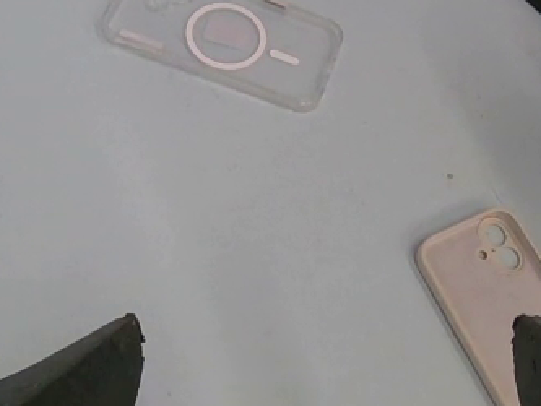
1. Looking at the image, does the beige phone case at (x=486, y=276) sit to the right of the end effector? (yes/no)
Yes
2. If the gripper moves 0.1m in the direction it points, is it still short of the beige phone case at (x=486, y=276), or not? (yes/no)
Yes
